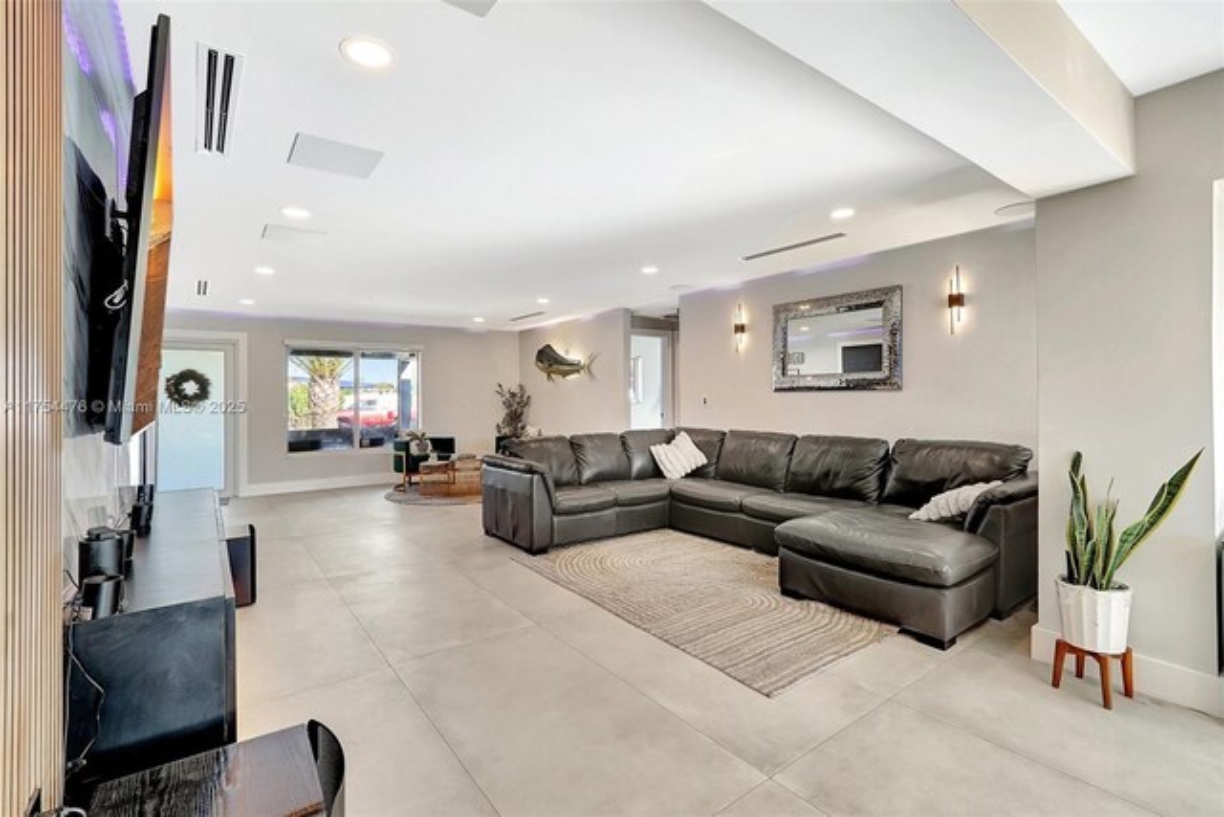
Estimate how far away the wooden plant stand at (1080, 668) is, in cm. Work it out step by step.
Opposite edges: (1051, 673), (1133, 673)
Real size ≈ 34.0 cm
Size in the image = 1133 - 1051 = 82 px
Focal length ≈ 560 px
Distance from the camera = focal length · real size / size in the image = 560 · 34.0 / 82 = 232.2 cm
